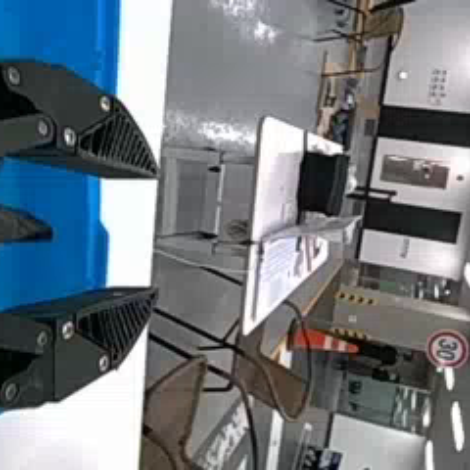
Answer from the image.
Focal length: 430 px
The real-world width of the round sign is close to 0.47 m.
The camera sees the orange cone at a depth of 4.99 m.
